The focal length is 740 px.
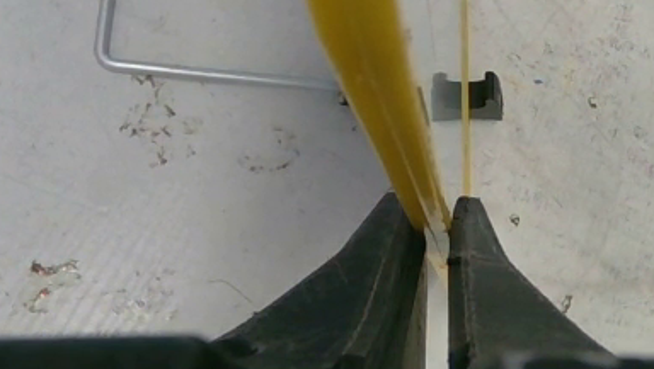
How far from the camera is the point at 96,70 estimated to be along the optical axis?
11.99 inches

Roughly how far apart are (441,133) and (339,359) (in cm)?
26.1

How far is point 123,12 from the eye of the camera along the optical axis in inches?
12.27

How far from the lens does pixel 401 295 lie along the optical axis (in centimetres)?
10.2

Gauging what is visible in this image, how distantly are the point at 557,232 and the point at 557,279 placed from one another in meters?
0.02

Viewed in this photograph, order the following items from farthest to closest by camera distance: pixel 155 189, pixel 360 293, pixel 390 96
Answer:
pixel 155 189 > pixel 360 293 > pixel 390 96

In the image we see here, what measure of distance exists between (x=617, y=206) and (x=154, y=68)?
218mm

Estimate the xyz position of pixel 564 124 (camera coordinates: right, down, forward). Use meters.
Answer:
(0.116, -0.029, 0.345)

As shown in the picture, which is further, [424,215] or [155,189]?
[155,189]

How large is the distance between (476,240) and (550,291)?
0.742ft

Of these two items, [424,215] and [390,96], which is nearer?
[390,96]

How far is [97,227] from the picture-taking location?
0.29 metres

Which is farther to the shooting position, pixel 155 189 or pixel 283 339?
pixel 155 189

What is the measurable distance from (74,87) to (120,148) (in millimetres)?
29

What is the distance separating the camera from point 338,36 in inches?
2.54

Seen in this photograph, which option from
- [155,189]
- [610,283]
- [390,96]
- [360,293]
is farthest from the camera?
[610,283]

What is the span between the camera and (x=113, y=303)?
28.6 centimetres

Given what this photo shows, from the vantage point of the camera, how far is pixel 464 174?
32.5 cm

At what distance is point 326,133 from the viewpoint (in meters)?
0.32

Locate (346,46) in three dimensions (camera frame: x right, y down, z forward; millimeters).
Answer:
(2, -12, 65)

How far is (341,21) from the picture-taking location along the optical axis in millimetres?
63

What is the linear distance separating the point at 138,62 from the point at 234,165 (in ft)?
0.18

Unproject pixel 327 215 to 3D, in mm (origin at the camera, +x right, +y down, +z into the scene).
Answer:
(2, 12, 310)
